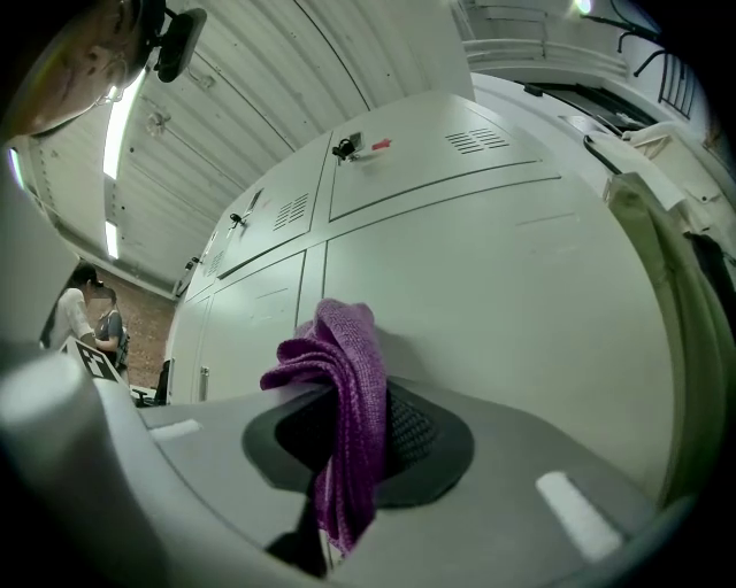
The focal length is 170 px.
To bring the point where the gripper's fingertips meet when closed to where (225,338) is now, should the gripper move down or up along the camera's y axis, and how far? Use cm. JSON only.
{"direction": "down", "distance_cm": 2.2}

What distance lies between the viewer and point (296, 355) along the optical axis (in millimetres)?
97

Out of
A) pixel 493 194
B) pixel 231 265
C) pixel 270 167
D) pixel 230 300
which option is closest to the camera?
pixel 493 194

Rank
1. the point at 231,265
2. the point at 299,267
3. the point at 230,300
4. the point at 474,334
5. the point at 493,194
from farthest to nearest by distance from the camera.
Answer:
1. the point at 231,265
2. the point at 230,300
3. the point at 299,267
4. the point at 493,194
5. the point at 474,334

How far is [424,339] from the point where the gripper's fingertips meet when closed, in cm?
5.2

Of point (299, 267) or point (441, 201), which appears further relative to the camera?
point (299, 267)

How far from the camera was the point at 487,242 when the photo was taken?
0.385 ft

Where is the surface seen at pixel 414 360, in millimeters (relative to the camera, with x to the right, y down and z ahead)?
(34, 48, 111)

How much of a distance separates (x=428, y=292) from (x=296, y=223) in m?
0.217

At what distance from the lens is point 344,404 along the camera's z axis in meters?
0.080

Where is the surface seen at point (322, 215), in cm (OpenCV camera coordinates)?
(-5.7, -10.0, 22.0)

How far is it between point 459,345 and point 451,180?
162 millimetres

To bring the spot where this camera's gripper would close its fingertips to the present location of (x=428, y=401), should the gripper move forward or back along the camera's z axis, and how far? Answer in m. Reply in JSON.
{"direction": "back", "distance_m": 0.037}

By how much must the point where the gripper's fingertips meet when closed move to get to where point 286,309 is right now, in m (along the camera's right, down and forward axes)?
(-0.079, -0.031, 0.074)

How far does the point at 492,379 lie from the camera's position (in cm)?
8.5

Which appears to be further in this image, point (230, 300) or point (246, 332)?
point (230, 300)

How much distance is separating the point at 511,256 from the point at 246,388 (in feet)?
0.956

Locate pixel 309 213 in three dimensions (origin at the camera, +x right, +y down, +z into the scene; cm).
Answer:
(-8.1, -11.3, 23.8)

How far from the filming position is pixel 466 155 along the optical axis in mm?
159

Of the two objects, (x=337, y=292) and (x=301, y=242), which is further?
(x=301, y=242)

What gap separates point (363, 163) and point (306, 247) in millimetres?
162

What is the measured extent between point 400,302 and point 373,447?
9.6 centimetres

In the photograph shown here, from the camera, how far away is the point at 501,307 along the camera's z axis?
9.8 cm

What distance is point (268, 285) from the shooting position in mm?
213

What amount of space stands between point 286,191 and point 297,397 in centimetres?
38.3

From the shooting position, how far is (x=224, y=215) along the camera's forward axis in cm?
56.7

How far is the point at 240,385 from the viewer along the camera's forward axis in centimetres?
17.0
